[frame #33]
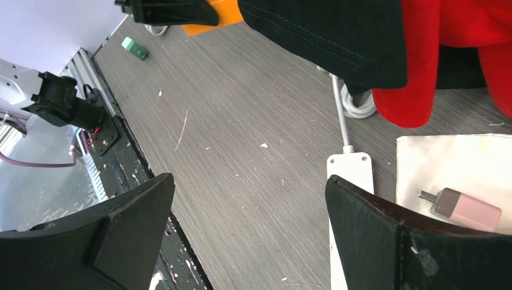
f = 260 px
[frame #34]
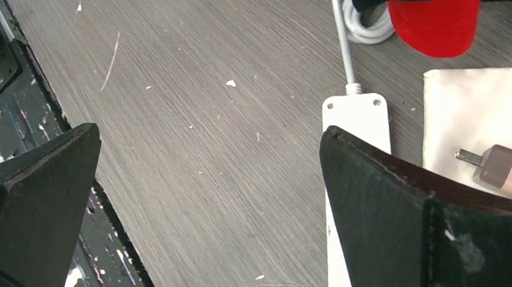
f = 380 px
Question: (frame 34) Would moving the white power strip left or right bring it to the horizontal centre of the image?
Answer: Left

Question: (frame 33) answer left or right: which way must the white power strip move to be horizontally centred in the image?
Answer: Left

